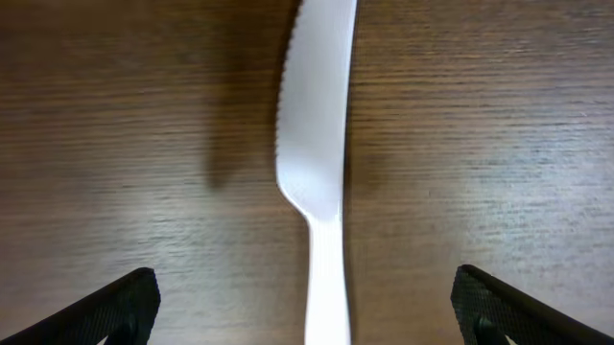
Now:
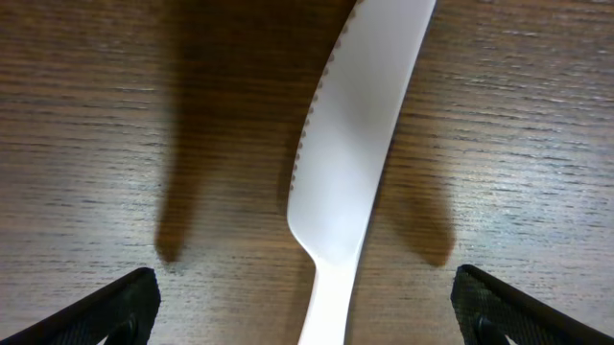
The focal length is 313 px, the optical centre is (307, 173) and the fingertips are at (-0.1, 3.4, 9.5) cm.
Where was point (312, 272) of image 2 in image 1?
[309, 233]
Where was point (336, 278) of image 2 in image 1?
[328, 237]
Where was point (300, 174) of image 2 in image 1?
[281, 142]
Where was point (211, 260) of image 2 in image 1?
[224, 228]
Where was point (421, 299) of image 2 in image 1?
[409, 249]
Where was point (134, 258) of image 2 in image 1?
[164, 233]
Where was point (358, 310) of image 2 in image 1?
[354, 265]
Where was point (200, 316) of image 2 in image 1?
[222, 283]
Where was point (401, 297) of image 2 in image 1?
[390, 248]
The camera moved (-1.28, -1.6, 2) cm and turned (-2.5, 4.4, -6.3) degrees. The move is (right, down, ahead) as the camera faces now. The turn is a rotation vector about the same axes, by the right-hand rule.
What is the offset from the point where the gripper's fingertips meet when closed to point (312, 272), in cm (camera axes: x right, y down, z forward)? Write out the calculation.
Same point in image 1: (309, 233)
Lens distortion: small
Without the rotation = (309, 233) rotated by (2.5, -4.4, 6.3) degrees = (279, 218)
Disparity in y = 218 − 272 = -54 px
Pixels from centre = 218 − 173 = 45 px
Depth = (focal length × move down − pixels from centre × move ahead) / disparity = (313 × (-1.6) − 45 × 2) / (-54) = (-500.8 − 90) / (-54) = -590.8 / (-54) = 10.9 cm
Right of the camera = (x − centre x) × depth / focal length = (312 − 307) × 10.9 / 313 = 0.2 cm
Down from the camera = (y − centre y) × depth / focal length = (272 − 173) × 10.9 / 313 = 3.4 cm
From the fingertips = (right, down, depth) − fingertips = (0.2, 3.4, 10.9) − (-0.1, 3.4, 9.5) = (0.3, 0.0, 1.4) cm
Between the fingers? maybe
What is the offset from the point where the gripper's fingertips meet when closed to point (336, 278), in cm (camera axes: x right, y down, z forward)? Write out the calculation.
Same point in image 1: (328, 237)
Lens distortion: small
Without the rotation = (328, 237) rotated by (2.5, -4.4, 6.3) degrees = (298, 223)
Disparity in y = 223 − 278 = -55 px
Pixels from centre = 223 − 173 = 50 px
Depth = (focal length × move down − pixels from centre × move ahead) / disparity = (313 × (-1.6) − 50 × 2) / (-55) = (-500.8 − 100) / (-55) = -600.8 / (-55) = 10.9 cm
Right of the camera = (x − centre x) × depth / focal length = (336 − 307) × 10.9 / 313 = 1.0 cm
Down from the camera = (y − centre y) × depth / focal length = (278 − 173) × 10.9 / 313 = 3.7 cm
From the fingertips = (right, down, depth) − fingertips = (1.0, 3.7, 10.9) − (-0.1, 3.4, 9.5) = (1.1, 0.3, 1.4) cm
Between the fingers? maybe
